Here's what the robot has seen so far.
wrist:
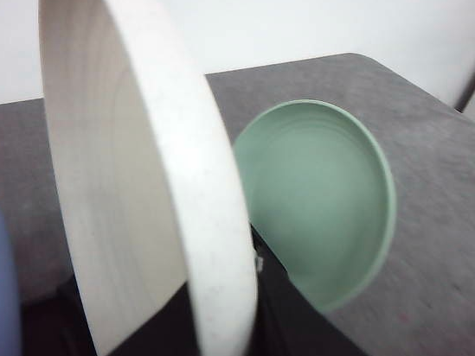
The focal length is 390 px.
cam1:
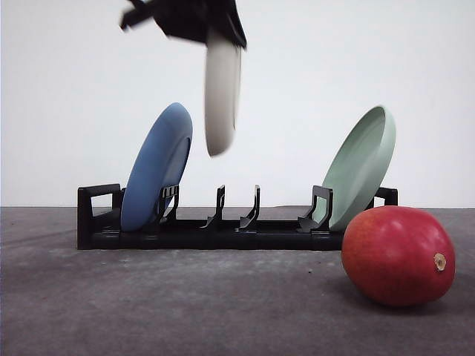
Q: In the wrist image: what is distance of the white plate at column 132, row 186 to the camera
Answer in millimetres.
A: 199 millimetres
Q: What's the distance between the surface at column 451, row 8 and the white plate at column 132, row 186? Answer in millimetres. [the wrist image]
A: 1099 millimetres
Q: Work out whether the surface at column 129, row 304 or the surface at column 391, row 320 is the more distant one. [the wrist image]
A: The surface at column 391, row 320
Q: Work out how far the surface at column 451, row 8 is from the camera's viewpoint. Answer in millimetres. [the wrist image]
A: 1005 millimetres
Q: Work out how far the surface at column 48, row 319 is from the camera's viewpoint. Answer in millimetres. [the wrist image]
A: 352 millimetres
